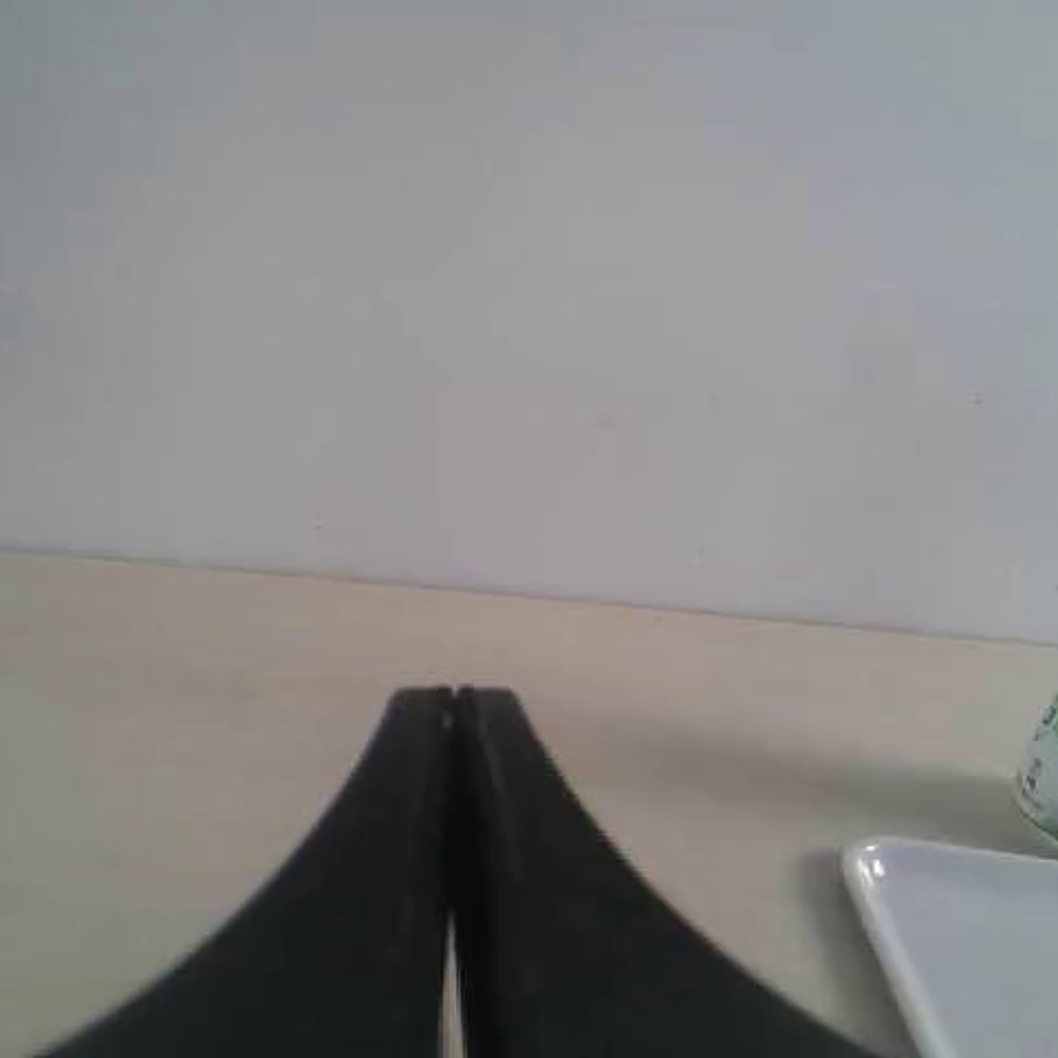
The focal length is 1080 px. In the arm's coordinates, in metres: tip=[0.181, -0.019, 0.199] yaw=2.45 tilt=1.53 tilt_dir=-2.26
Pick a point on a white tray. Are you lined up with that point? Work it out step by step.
White tray: at (1017, 957)
Where the gripper would land if lowered vertically: below the image
Error right in the image ~ 0.259 m
Error up in the image ~ 0.242 m
Image right, in the arm's axes = (cos(yaw), sin(yaw)) = (cos(2.45), sin(2.45)) = (-0.770, 0.638)
Image up, in the arm's axes = (-sin(yaw), cos(yaw)) = (-0.638, -0.770)
Move = error right * image right + error up * image up = 0.259 * (-0.770, 0.638) + 0.242 * (-0.638, -0.770) = (-0.354, -0.021) m
New position = tip + move = (0.181, -0.019) + (-0.354, -0.021) = (-0.173, -0.040) m
Distance to move = sqrt((-0.354)**2 + (-0.021)**2) = 0.355 m
Lined up (within 0.02 m)? 0.355 >= 0.02, so no
